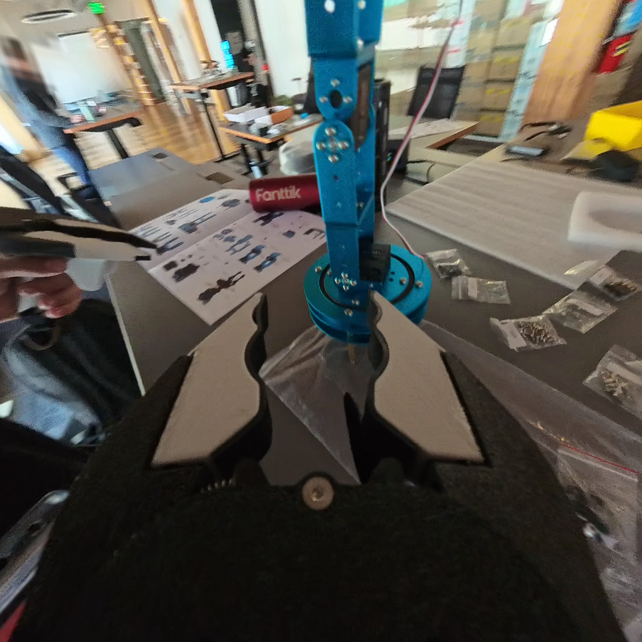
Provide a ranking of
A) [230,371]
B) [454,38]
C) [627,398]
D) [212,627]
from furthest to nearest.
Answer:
1. [454,38]
2. [627,398]
3. [230,371]
4. [212,627]

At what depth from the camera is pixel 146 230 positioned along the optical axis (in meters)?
0.582

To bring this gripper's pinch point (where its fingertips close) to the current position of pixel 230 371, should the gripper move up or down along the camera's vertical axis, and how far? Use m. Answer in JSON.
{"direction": "down", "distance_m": 0.031}

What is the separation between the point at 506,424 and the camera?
6.8 cm

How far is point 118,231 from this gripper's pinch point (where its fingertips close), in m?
0.311

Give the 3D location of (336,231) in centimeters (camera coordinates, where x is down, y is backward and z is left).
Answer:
(-6.7, -20.2, -1.2)

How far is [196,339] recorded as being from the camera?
0.344m

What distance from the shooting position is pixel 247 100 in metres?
4.526

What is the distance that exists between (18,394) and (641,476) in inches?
95.69

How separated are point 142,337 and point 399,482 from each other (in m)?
0.396

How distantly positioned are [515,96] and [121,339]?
458.2 centimetres

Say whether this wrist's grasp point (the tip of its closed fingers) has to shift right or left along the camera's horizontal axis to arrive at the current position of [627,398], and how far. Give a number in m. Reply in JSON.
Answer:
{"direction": "right", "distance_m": 0.257}

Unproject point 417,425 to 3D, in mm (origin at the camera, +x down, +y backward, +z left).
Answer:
(26, -68, -25)

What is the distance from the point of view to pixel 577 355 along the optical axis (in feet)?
0.842

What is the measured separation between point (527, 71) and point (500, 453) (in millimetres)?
4601

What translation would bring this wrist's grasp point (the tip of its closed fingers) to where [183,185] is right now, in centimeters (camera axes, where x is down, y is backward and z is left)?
(-38.3, -63.6, 40.2)

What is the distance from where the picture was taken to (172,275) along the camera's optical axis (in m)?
0.446

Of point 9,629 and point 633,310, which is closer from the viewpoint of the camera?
point 9,629

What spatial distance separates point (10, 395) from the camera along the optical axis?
62.87 inches

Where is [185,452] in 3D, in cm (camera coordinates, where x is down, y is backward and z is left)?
(3.1, -6.3, 3.2)

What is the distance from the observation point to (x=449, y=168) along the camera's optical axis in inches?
22.87

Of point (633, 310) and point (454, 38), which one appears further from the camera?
point (454, 38)

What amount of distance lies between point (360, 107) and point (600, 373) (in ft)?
0.977

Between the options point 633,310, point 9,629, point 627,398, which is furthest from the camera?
point 633,310

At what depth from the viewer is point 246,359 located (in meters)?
0.090

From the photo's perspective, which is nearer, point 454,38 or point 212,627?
point 212,627

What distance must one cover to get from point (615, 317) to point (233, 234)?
546 millimetres
